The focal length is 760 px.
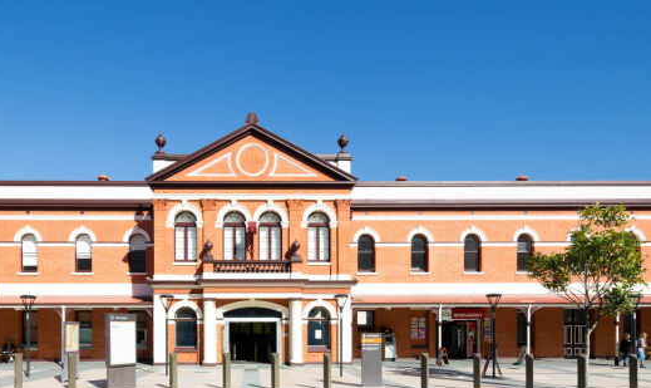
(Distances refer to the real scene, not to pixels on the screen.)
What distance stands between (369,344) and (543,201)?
52.3ft

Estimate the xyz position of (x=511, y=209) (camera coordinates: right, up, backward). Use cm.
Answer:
(807, -68, -3462)

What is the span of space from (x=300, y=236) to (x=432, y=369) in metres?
7.50

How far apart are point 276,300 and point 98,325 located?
27.4ft

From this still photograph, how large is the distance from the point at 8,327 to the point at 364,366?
712 inches

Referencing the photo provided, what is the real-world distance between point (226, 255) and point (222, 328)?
9.73 ft

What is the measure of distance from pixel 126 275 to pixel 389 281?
37.8 ft

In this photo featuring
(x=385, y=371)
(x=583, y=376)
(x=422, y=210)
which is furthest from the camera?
(x=422, y=210)

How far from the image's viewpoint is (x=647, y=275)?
3487 cm

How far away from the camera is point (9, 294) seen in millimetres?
31458

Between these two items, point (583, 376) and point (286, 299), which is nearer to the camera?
point (583, 376)

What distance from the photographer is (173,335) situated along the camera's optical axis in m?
30.2

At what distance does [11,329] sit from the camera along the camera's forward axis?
31892 millimetres

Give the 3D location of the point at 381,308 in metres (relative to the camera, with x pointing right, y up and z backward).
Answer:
(2.33, -4.87, -32.91)

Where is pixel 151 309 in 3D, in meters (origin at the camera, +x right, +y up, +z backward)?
(-7.47, -4.94, -32.01)

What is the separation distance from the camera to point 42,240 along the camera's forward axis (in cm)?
3208

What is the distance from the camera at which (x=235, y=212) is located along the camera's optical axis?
31.4 meters

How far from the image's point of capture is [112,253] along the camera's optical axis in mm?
32480

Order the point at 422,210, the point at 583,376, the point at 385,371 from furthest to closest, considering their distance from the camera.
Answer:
the point at 422,210
the point at 385,371
the point at 583,376

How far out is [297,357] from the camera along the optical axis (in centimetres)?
3006

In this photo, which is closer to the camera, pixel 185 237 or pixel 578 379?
pixel 578 379

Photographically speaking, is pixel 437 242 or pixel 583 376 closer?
pixel 583 376

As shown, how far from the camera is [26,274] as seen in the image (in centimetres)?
3171
